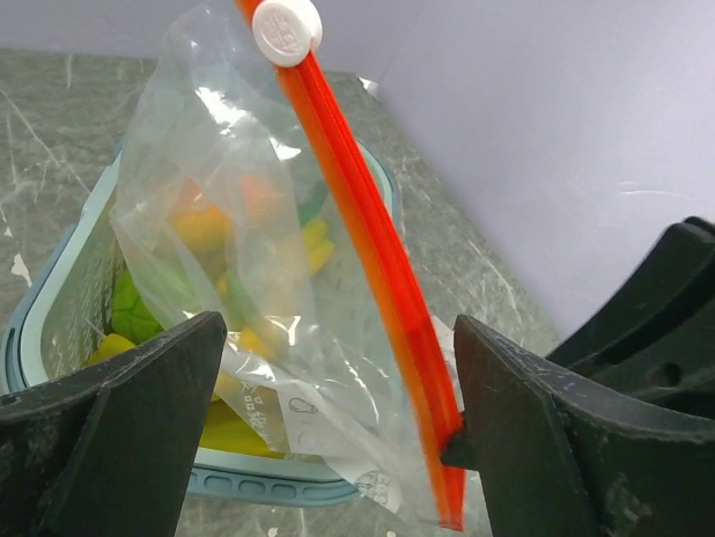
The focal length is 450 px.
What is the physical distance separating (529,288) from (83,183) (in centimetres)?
64.7

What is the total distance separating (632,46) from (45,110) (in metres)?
0.698

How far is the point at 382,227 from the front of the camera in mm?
138

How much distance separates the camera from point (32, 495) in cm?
6.6

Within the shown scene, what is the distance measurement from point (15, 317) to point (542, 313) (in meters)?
0.663

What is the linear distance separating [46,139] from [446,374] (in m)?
0.480

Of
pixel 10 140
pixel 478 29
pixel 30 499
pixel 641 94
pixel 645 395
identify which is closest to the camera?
pixel 30 499

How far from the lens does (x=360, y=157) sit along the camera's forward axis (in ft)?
0.436

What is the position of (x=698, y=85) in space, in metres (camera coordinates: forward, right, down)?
(0.540, 0.408, -0.220)

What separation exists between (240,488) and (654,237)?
627 millimetres

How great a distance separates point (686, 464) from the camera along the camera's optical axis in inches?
1.97

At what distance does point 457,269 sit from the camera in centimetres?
65.4

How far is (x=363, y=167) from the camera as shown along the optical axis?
13.4 centimetres

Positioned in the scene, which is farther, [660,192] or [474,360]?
[660,192]

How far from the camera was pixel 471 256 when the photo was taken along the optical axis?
27.16 inches

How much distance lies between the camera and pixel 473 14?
28.16 inches

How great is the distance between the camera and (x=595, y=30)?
602mm

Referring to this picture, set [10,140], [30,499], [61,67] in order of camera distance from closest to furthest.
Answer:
[30,499], [10,140], [61,67]

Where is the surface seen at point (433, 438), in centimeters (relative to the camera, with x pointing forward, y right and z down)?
(16.5, 2.8, 6.2)

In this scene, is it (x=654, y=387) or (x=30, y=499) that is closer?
(x=30, y=499)

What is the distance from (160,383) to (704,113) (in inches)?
26.42

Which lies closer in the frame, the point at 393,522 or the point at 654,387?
the point at 654,387

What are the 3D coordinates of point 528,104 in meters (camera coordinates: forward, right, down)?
(0.687, 0.259, -0.249)
